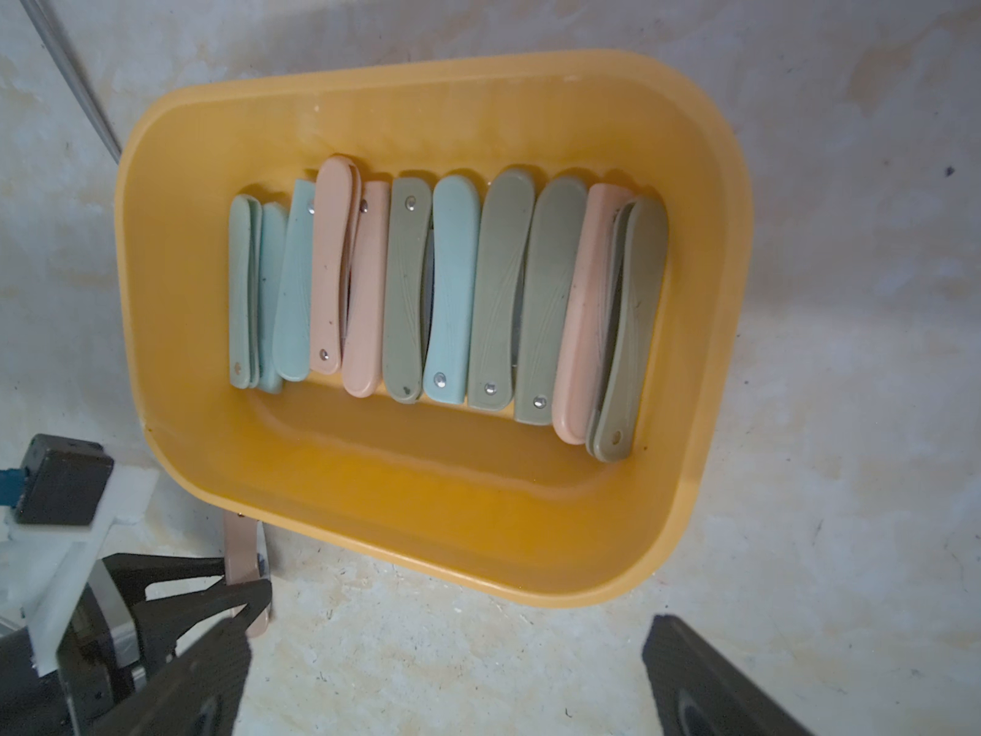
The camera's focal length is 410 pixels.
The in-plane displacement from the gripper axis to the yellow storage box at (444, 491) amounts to 0.005 m to the left and 0.050 m down.
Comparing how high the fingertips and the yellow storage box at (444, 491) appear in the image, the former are lower.
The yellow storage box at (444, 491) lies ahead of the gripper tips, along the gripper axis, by 0.100 m.
